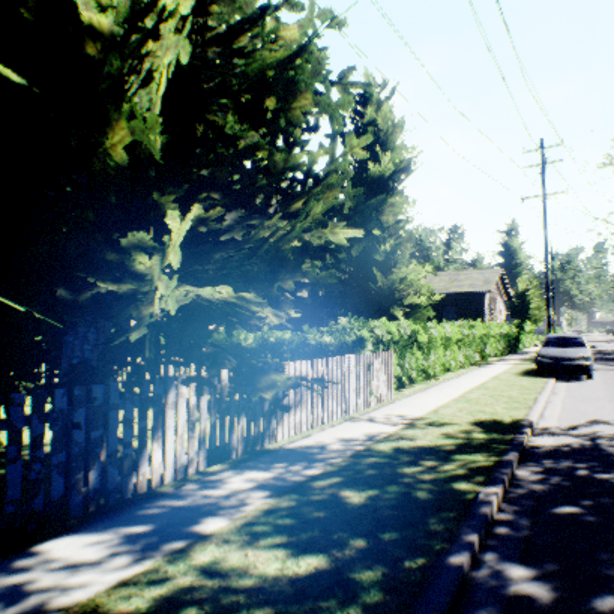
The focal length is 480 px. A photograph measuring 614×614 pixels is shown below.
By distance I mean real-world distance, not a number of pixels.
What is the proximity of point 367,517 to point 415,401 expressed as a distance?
7332mm

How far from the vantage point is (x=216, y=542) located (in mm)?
4082

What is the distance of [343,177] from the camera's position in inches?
220

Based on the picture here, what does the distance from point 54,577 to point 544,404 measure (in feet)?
35.1

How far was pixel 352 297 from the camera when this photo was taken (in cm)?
3296

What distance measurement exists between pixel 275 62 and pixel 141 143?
1.55 m

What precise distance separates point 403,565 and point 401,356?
34.8 feet

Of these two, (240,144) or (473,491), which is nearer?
(473,491)

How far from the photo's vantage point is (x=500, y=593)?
3.32m

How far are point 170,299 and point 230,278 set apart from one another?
1122 mm

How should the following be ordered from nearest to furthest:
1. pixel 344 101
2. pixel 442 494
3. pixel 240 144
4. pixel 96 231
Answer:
1. pixel 96 231
2. pixel 344 101
3. pixel 442 494
4. pixel 240 144

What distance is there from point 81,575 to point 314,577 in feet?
5.47

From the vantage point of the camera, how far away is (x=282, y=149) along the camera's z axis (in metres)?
5.91

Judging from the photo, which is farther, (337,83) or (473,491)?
(337,83)

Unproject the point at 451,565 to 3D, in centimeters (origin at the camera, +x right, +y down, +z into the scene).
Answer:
(107, 189, 351)

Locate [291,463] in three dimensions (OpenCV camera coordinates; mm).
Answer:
(-168, 2035, 6415)

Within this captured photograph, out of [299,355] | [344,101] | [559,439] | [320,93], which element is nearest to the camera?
[344,101]

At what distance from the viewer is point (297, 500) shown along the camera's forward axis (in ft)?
16.4

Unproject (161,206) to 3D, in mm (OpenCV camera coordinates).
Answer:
(-1369, -972, 4713)

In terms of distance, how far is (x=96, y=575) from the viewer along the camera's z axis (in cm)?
364

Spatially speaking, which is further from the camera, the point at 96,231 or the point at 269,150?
the point at 269,150

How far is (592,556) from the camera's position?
377 centimetres

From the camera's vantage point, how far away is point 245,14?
5718 mm
